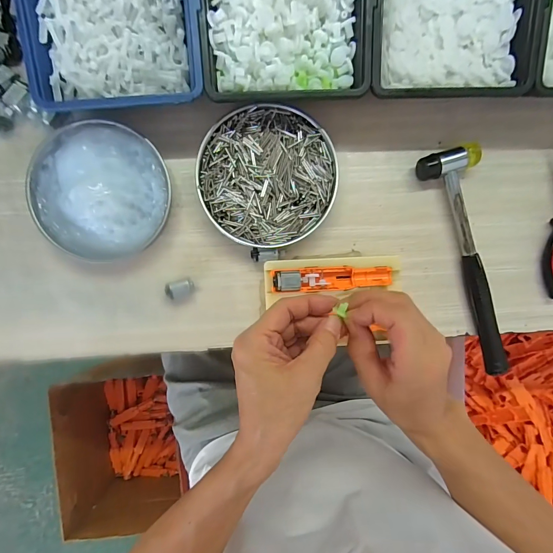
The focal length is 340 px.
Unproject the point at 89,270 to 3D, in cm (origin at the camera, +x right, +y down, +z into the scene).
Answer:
(-19.1, -0.3, 34.0)

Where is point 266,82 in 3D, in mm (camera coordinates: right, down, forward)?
(-9, -167, 319)

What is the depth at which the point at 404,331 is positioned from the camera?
231mm

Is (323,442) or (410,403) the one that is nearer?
(410,403)

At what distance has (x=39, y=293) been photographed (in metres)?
0.35

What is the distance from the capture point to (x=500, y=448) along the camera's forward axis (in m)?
0.58

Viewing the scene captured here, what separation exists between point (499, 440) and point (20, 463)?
128.4cm

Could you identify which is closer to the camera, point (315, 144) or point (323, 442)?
point (315, 144)

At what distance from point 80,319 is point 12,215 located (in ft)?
0.41

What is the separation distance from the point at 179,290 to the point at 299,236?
13.2cm

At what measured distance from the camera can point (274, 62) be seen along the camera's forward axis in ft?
1.03

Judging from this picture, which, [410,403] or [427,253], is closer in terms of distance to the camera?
[410,403]

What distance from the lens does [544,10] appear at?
31.8 centimetres

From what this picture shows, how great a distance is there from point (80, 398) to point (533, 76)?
0.87 m

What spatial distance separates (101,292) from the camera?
342 millimetres

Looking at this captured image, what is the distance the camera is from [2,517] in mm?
983

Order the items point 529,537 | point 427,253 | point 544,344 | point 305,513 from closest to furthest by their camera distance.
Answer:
1. point 529,537
2. point 305,513
3. point 427,253
4. point 544,344

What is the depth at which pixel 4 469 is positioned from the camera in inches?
37.23

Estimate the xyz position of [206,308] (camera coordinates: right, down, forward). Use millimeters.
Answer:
(-75, 38, 353)

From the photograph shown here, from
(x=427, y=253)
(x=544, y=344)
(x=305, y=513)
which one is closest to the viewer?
(x=305, y=513)

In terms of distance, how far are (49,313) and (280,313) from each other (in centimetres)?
26.0

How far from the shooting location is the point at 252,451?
228 mm

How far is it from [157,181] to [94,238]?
8.4cm
